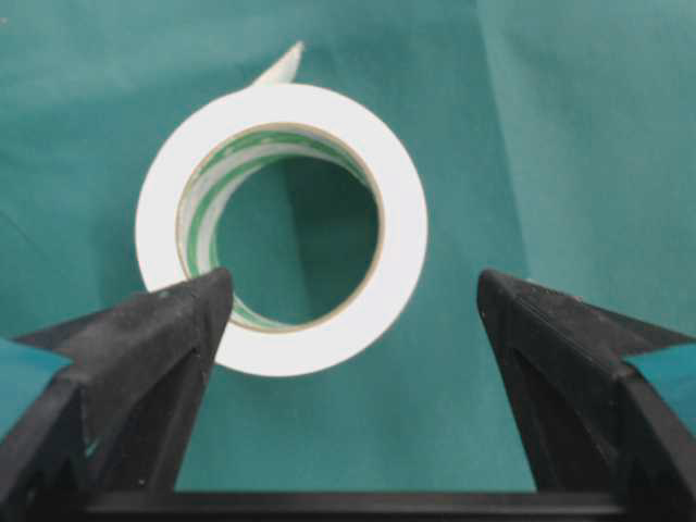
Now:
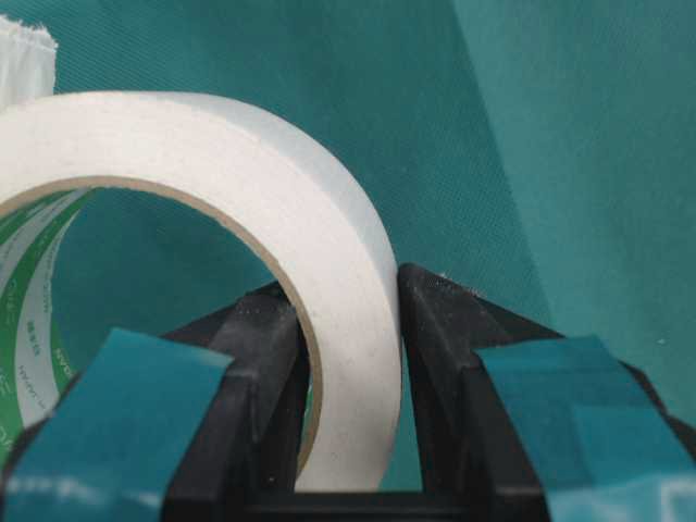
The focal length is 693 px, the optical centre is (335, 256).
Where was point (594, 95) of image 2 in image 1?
[583, 184]
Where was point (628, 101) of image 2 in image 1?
[608, 193]
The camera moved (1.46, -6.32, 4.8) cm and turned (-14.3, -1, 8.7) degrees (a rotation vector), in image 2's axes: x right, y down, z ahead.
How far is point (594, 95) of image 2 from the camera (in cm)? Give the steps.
Match in image 1: (583, 184)
Lens distortion: small
Corrected for the turn = (583, 184) rotated by (14.3, 1, -8.7) degrees = (585, -42)
Shift in y = -42 - 95 = -137 px
Pixels from centre = -42 - 256 = -298 px
Depth = (focal length * move down - pixels from centre * move ahead) / shift = (693 * (-6.32) - (-298) * 4.8) / (-137) = (-4379.76 - (-1430.4)) / (-137) = -2949.36 / (-137) = 21.5 cm
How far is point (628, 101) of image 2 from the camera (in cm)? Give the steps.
Match in image 1: (608, 193)
Lens distortion: small
Corrected for the turn = (608, 193) rotated by (14.3, 1, -8.7) degrees = (613, -36)
Shift in y = -36 - 101 = -137 px
Pixels from centre = -36 - 256 = -292 px
Depth = (focal length * move down - pixels from centre * move ahead) / shift = (693 * (-6.32) - (-292) * 4.8) / (-137) = (-4379.76 - (-1401.6)) / (-137) = -2978.16 / (-137) = 21.7 cm
